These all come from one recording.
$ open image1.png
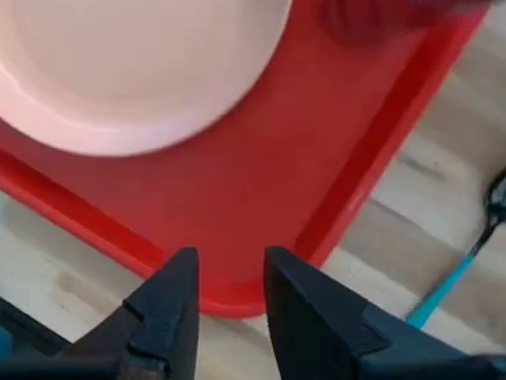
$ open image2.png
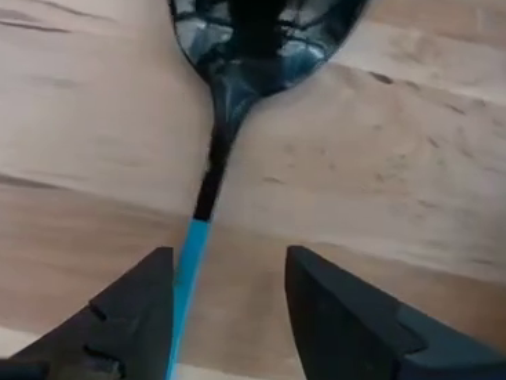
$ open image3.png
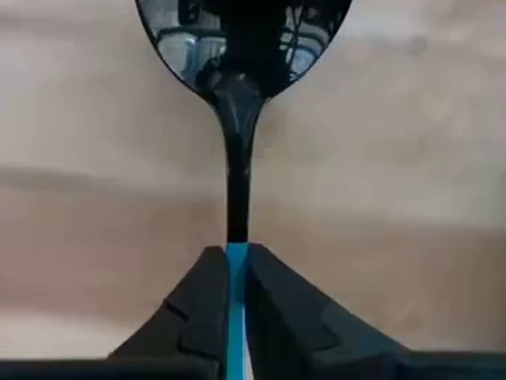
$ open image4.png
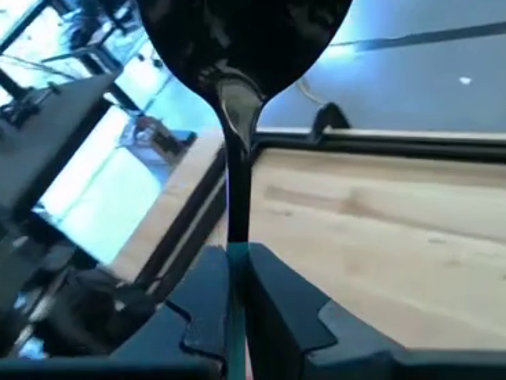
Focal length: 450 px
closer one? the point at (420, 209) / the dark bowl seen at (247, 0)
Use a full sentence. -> Of the point at (420, 209) and the dark bowl seen at (247, 0), the shallower in depth is the dark bowl seen at (247, 0).
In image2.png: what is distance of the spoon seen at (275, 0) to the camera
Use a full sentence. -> The estimated depth of the spoon seen at (275, 0) from the camera is 100 mm.
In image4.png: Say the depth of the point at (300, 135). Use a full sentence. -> The point at (300, 135) has a depth from the camera of 704 mm.
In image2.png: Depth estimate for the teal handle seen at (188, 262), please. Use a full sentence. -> The teal handle seen at (188, 262) is at a depth of 119 mm.
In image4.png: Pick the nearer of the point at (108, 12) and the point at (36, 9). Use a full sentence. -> The point at (108, 12) and the point at (36, 9) differ in depth, and the closer of them is the point at (108, 12).
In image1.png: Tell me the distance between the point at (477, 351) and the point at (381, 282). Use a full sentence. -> The direct distance between the point at (477, 351) and the point at (381, 282) works out to 89 mm.
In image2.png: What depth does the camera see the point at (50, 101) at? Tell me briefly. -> The camera depth at the point at (50, 101) is 107 mm.
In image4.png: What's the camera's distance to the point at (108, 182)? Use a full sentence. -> From where the picture was taken, the point at (108, 182) is about 2788 mm away.
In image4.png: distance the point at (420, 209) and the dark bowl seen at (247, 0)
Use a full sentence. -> The straight-line distance between the point at (420, 209) and the dark bowl seen at (247, 0) is 487 mm.
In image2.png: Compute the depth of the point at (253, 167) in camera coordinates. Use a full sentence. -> The point at (253, 167) has a depth from the camera of 119 mm.
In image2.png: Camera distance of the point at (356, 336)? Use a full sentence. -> Measured from the camera, the point at (356, 336) is 74 mm away.
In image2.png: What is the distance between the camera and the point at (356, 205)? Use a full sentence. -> Seen from the camera, the point at (356, 205) lies at a depth of 126 mm.
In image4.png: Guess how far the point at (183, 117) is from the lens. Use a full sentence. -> The z-distance from the camera to the point at (183, 117) is 2861 mm.
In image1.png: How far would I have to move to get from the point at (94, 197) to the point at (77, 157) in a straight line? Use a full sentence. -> The 3D distance between the point at (94, 197) and the point at (77, 157) comes to 33 mm.
